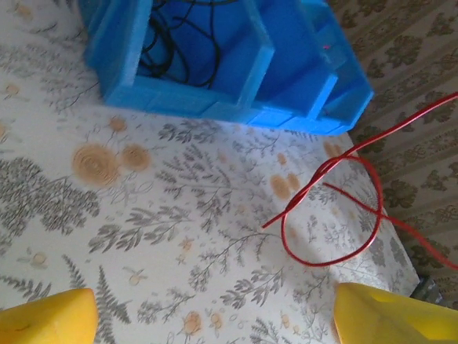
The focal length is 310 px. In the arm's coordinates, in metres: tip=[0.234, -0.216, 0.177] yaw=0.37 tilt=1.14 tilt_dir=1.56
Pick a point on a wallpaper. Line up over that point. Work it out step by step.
Wallpaper: at (141, 208)
Where the gripper would land: (64, 341)
Offset right in the image ≈ 0.042 m
Offset up in the image ≈ 0.113 m
Image right, in the arm's axes = (cos(yaw), sin(yaw)) = (cos(0.37), sin(0.37)) = (0.932, 0.362)
Image up, in the arm's axes = (-sin(yaw), cos(yaw)) = (-0.362, 0.932)
Move = offset right × image right + offset up × image up = 0.042 × (0.932, 0.362) + 0.113 × (-0.362, 0.932) = (-0.002, 0.121) m
Goal = tip + move = (0.234, -0.216) + (-0.002, 0.121) = (0.232, -0.095) m
Distance to move = √((-0.002)² + 0.121²) = 0.121 m
Already lined up (within 0.02 m)? 0.121 ≥ 0.02, so no
